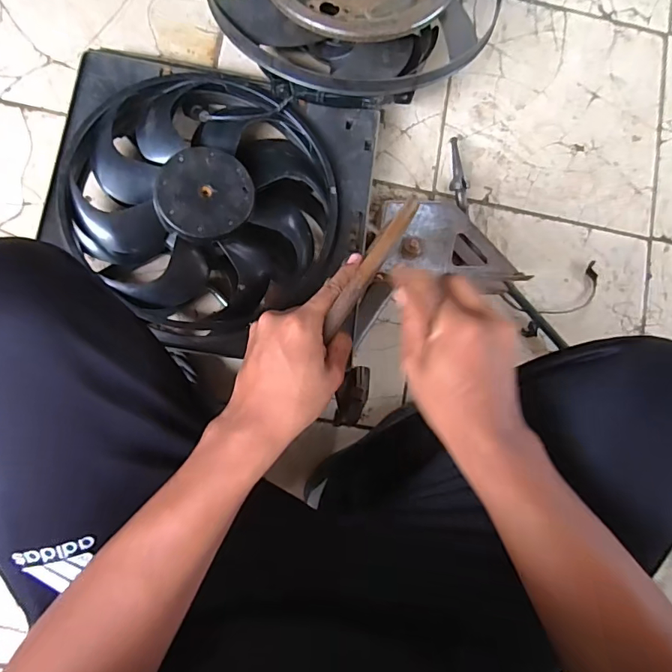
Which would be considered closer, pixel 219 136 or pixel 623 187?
pixel 219 136

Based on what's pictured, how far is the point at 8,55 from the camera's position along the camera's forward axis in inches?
25.04

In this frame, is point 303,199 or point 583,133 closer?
point 303,199

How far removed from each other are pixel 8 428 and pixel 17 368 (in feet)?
0.148

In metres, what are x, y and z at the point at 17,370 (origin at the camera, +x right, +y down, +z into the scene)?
(-0.220, 0.023, 0.309)

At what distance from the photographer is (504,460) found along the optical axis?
1.162ft

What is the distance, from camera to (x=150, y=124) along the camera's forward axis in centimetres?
62.1

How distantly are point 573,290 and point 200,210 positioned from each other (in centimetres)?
63.4

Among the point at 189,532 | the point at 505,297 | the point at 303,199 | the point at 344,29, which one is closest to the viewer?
the point at 189,532

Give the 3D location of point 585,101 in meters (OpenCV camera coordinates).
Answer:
(0.437, -0.419, 0.834)

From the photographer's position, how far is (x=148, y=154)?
2.046 ft

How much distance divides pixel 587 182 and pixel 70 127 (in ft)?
2.760

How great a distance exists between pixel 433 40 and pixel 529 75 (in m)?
0.221

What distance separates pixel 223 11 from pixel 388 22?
9.29 inches

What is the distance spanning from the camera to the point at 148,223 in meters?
0.633

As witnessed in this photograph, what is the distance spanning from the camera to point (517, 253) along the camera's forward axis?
0.828 metres

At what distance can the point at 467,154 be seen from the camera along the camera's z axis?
0.801 m

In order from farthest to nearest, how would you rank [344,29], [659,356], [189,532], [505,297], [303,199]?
[505,297]
[303,199]
[344,29]
[659,356]
[189,532]

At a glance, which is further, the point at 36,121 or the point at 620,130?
the point at 620,130

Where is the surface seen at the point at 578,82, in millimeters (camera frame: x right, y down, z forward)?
(426, -453, 830)

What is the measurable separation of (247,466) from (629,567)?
0.859 ft

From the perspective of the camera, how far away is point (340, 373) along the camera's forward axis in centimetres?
37.6

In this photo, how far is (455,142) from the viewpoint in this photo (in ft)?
2.526
